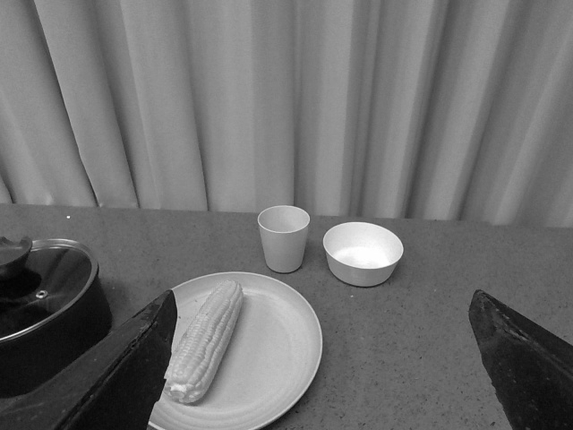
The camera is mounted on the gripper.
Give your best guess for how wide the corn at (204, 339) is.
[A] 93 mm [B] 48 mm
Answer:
[B] 48 mm
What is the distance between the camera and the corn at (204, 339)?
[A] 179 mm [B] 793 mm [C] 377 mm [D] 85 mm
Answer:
[C] 377 mm
